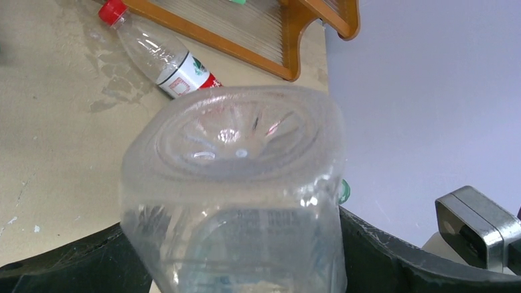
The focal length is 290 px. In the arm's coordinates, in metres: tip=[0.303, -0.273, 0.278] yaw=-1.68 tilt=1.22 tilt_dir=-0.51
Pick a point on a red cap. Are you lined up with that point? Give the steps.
Red cap: pixel (108, 13)
Spot straight below the gripper: (81, 216)
Offset right in the picture: about -0.013 m, ignoring height (the point only appears right of the landing spot because of the viewpoint)
Offset up in the picture: about 0.231 m
Picture right, in the arm's axes = (cos(yaw), sin(yaw)) = (cos(-1.68), sin(-1.68)) = (-0.109, -0.994)
Picture up, in the arm's axes = (-sin(yaw), cos(yaw)) = (0.994, -0.109)
Move = offset right * picture right + offset up * picture up = -0.013 * (-0.109, -0.994) + 0.231 * (0.994, -0.109) = (0.231, -0.012) m
New position = tip + move = (0.303, -0.273) + (0.231, -0.012) = (0.534, -0.285) m
Length of the move = sqrt(0.231^2 + (-0.012)^2) = 0.231 m
Lined up (within 0.02 m)? 0.231 >= 0.02, so no
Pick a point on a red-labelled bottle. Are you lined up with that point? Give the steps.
Red-labelled bottle: pixel (162, 57)
Spot straight below the gripper: (81, 216)
Offset right in the picture: about 0.057 m
Offset up in the picture: about 0.206 m
Picture right, in the arm's axes = (cos(yaw), sin(yaw)) = (cos(-1.68), sin(-1.68)) = (-0.109, -0.994)
Picture up, in the arm's axes = (-sin(yaw), cos(yaw)) = (0.994, -0.109)
Move = offset right * picture right + offset up * picture up = 0.057 * (-0.109, -0.994) + 0.206 * (0.994, -0.109) = (0.199, -0.079) m
New position = tip + move = (0.303, -0.273) + (0.199, -0.079) = (0.502, -0.352) m
Length of the move = sqrt(0.199^2 + (-0.079)^2) = 0.214 m
Lined up (within 0.02 m)? 0.214 >= 0.02, so no
